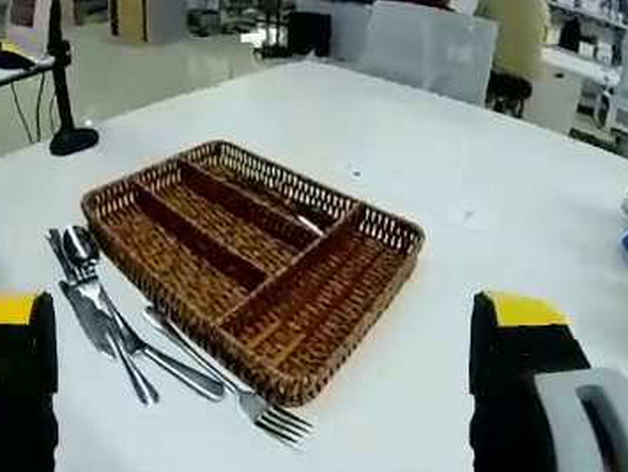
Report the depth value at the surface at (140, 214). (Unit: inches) ~18in
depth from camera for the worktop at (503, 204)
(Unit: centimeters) ~59cm
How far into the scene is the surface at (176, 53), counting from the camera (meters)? ~4.12m
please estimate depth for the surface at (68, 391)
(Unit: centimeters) ~27cm
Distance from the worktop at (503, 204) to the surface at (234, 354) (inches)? ~20in
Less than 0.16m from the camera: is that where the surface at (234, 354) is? No
